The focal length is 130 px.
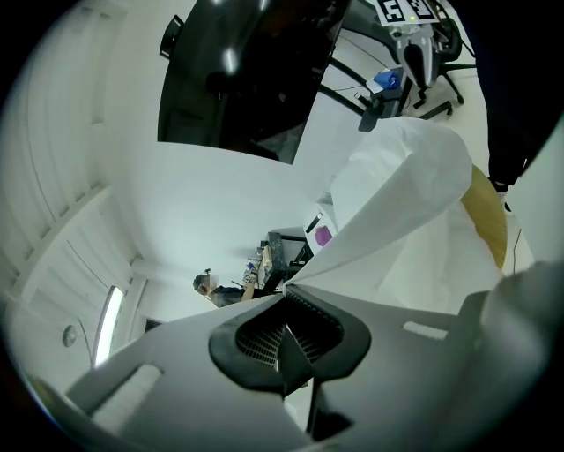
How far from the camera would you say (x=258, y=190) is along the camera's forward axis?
119.8 cm

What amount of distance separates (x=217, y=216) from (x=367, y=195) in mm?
1342

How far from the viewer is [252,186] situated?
3.825 feet

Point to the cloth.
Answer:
(397, 177)

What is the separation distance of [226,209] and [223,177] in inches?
13.06

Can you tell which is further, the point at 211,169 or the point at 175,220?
the point at 175,220

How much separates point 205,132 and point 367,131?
2.873 ft

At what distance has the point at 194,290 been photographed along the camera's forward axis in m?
1.792

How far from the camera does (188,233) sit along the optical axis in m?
1.366

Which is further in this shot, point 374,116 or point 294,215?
point 294,215

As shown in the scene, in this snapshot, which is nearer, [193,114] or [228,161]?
[193,114]

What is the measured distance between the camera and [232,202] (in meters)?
1.229

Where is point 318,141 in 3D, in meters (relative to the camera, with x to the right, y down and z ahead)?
(0.288, -0.678, 1.001)

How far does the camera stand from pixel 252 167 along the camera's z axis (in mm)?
1056

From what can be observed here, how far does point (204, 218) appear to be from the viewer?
1.284 meters

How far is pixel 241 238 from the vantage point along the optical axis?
1.548m

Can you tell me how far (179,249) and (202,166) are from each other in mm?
1228

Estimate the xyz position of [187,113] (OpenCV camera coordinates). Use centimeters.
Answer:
(-43.5, -48.9, 41.6)
